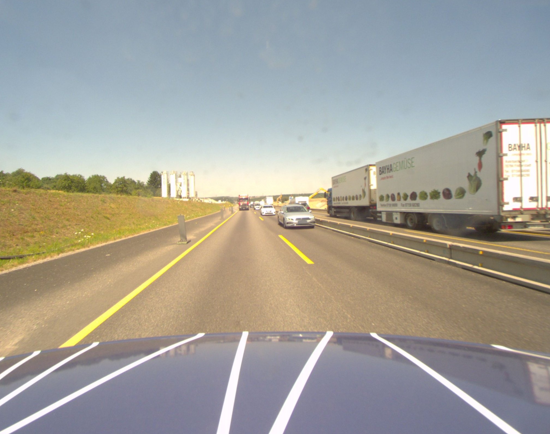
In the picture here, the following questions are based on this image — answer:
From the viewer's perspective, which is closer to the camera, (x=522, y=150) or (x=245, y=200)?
(x=522, y=150)

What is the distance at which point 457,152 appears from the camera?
10612mm

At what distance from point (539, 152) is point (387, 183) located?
7.33m

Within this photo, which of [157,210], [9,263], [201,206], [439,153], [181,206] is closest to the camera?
[9,263]

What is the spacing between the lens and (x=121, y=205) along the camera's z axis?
23.3 metres

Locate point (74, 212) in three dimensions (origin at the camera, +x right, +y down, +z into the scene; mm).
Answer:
(-14015, -322, 15751)

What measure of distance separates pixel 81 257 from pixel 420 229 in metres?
14.8

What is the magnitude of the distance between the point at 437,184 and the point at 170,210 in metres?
33.0

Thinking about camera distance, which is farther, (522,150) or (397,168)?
(397,168)

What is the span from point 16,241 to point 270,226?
14025mm

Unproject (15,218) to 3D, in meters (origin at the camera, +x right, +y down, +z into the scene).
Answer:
(-13.29, 0.08, 11.19)

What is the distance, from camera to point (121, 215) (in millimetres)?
20908

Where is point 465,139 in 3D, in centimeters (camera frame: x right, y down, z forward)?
(703, -294, 1024)

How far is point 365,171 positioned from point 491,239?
8659 mm

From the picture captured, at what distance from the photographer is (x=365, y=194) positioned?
18465 millimetres

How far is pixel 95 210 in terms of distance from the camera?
59.5 feet

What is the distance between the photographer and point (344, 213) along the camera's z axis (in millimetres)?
23680

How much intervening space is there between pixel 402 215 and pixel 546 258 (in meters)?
6.80

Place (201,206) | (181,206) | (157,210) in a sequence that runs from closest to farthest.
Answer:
1. (157,210)
2. (181,206)
3. (201,206)

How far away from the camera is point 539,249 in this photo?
8859mm

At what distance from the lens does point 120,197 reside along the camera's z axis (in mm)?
25129

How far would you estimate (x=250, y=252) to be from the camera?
873 cm

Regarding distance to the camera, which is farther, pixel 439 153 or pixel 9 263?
pixel 439 153
